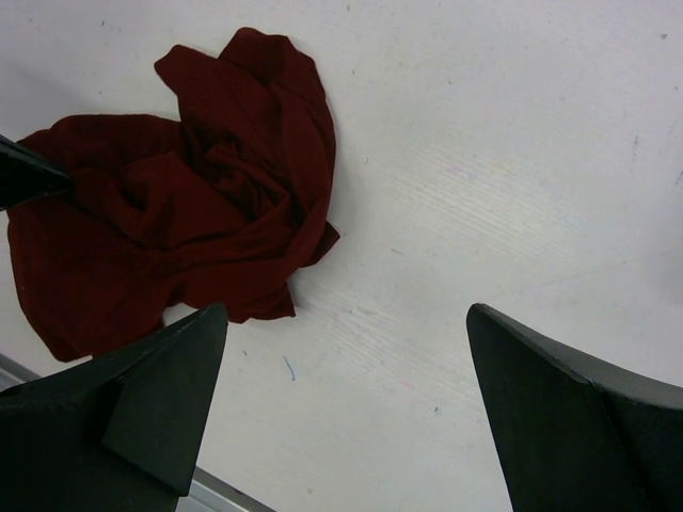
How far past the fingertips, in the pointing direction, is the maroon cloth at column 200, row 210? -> 0.141 metres in the pointing direction.
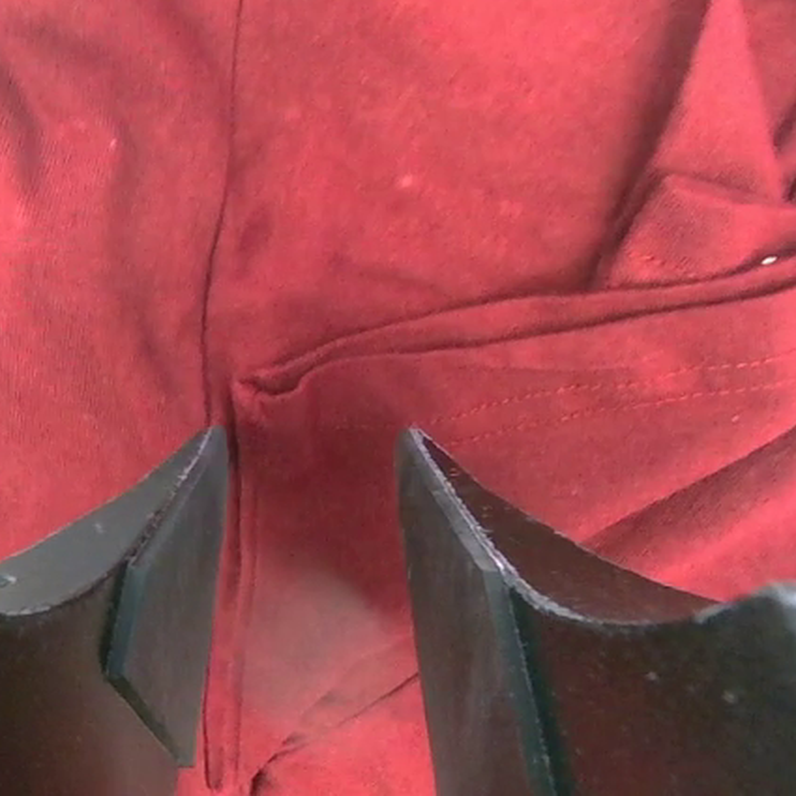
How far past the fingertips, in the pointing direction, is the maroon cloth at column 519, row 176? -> 0.044 metres in the pointing direction.
